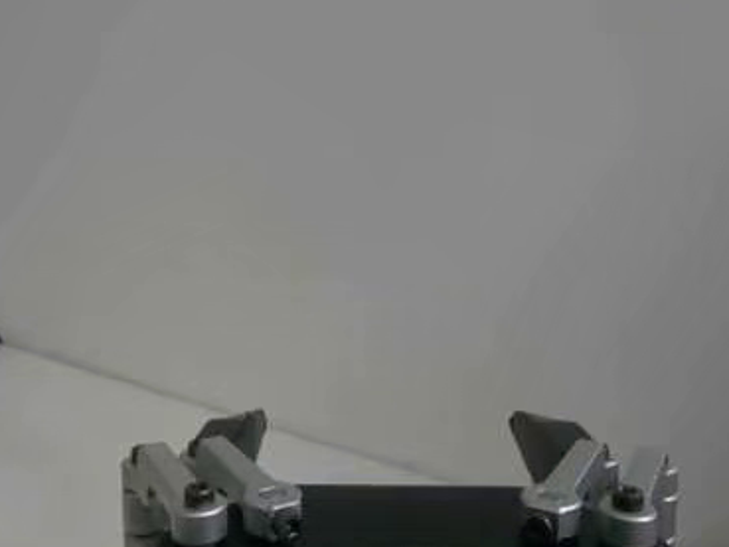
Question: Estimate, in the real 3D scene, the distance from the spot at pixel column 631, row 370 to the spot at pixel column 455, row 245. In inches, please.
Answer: 7 inches

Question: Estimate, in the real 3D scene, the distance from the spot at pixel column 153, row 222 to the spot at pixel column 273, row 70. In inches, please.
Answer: 7 inches

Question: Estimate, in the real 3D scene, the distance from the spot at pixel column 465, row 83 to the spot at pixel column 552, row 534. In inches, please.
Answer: 16 inches

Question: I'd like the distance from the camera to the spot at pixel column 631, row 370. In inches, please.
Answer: 21 inches

